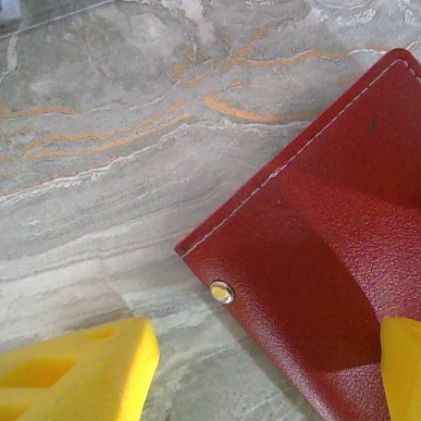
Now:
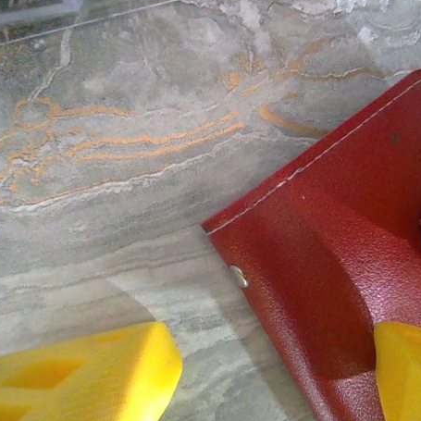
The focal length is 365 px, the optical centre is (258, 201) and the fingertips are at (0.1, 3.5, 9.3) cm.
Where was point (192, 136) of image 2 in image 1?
[138, 129]
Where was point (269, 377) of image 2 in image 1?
[226, 362]
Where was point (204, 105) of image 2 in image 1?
[149, 98]
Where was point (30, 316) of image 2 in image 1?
out of view
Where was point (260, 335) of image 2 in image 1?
[216, 322]
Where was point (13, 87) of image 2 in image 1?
out of view
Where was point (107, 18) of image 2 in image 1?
[50, 22]
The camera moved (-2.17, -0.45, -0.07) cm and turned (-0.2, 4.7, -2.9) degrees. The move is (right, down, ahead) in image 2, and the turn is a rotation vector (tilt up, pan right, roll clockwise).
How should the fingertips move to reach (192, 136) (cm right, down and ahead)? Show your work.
Same point in image 1: (138, 129)
Lens distortion: small
Without the rotation = (138, 129) rotated by (0.2, -4.7, 2.9) degrees = (108, 118)
Shift in x = 108 - 192 = -84 px
Pixels from centre = 108 - 258 = -150 px
Depth = (focal length * move right - pixels from centre * move ahead) / shift = (365 * (-2.17) - (-150) * (-0.07)) / (-84) = (-792.05 - 10.5) / (-84) = -802.55 / (-84) = 9.6 cm
Right of the camera = (x - centre x) * depth / focal length = (192 - 258) * 9.6 / 365 = -1.7 cm
Down from the camera = (y - centre y) * depth / focal length = (136 - 201) * 9.6 / 365 = -1.7 cm
Offset = (right, down, depth) - fingertips = (-1.7, -1.7, 9.6) - (0.1, 3.5, 9.3) = (-1.8, -5.2, 0.3) cm
Would the fingertips close on that exact spot? no
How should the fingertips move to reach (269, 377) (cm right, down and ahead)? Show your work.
Same point in image 1: (226, 362)
Lens distortion: small
Without the rotation = (226, 362) rotated by (0.2, -4.7, 2.9) degrees = (187, 360)
Shift in x = 187 - 269 = -82 px
Pixels from centre = 187 - 258 = -71 px
Depth = (focal length * move right - pixels from centre * move ahead) / shift = (365 * (-2.17) - (-71) * (-0.07)) / (-82) = (-792.05 - 4.97) / (-82) = -797.02 / (-82) = 9.7 cm
Right of the camera = (x - centre x) * depth / focal length = (269 - 258) * 9.7 / 365 = 0.3 cm
Down from the camera = (y - centre y) * depth / focal length = (377 - 201) * 9.7 / 365 = 4.7 cm
Offset = (right, down, depth) - fingertips = (0.3, 4.7, 9.7) - (0.1, 3.5, 9.3) = (0.2, 1.2, 0.4) cm
Would the fingertips close on that exact spot? maybe
